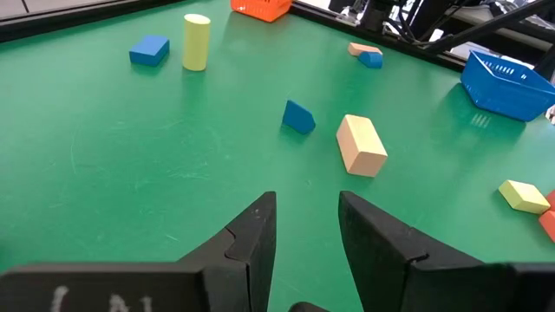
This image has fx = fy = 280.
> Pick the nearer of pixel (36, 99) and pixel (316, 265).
pixel (316, 265)
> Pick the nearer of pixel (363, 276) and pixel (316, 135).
pixel (363, 276)
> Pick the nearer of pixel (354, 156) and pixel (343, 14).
pixel (354, 156)
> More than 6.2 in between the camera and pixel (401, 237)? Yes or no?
no
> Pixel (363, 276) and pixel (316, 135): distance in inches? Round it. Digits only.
9
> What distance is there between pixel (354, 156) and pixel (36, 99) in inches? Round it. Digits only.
12
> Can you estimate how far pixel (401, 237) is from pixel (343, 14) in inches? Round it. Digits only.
28
